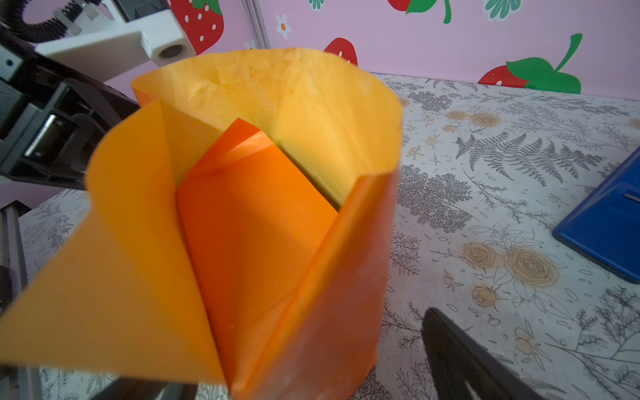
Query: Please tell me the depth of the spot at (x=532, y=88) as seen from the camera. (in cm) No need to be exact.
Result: 42 cm
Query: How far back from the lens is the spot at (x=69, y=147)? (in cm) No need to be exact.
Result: 14 cm
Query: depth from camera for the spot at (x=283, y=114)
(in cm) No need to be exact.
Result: 12 cm
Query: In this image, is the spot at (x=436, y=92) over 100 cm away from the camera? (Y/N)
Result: N
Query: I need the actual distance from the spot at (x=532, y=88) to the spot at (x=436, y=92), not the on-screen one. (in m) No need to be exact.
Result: 0.17 m
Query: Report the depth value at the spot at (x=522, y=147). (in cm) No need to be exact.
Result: 31 cm
